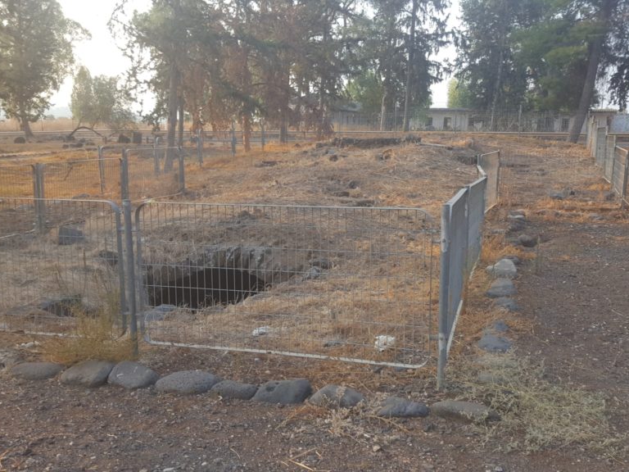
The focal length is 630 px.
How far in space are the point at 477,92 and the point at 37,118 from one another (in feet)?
137

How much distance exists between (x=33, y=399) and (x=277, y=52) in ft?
91.7

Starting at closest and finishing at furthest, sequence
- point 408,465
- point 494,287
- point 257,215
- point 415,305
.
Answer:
point 408,465
point 415,305
point 494,287
point 257,215

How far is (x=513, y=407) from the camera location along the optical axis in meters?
4.23

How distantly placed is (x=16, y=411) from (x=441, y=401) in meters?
2.97

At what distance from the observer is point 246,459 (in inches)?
147

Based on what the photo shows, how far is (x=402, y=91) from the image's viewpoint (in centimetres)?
5637

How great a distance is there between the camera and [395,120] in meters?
48.4

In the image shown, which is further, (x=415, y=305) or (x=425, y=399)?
(x=415, y=305)

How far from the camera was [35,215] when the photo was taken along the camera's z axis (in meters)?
9.68

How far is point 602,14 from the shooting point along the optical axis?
38.7 m

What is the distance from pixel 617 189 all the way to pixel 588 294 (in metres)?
9.56

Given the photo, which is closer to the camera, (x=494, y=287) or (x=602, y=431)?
(x=602, y=431)

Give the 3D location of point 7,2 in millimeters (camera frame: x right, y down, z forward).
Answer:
(-19321, -14727, 39643)

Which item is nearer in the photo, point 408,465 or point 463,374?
point 408,465

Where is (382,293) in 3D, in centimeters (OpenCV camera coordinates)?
(69, 59, 646)

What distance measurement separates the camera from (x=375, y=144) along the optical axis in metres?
26.4

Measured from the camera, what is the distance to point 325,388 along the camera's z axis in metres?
4.50

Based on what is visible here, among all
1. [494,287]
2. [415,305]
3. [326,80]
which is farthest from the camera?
[326,80]

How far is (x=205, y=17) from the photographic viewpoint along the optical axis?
83.3 ft

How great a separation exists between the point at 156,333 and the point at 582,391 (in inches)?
140

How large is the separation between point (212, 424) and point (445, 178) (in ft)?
47.5

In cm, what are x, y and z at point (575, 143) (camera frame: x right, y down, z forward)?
(1387, -490, 3380)
